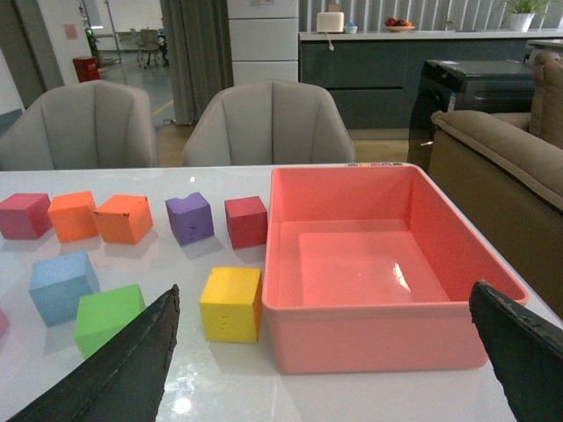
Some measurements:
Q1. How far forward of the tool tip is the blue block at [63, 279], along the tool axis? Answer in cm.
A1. 24.5 centimeters.

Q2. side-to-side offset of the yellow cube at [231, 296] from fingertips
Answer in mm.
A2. Left: 63 millimeters.

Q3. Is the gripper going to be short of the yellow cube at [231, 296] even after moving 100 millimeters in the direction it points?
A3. Yes.

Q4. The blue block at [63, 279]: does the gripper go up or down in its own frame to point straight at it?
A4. Down.

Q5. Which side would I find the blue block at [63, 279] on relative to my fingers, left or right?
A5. Left.

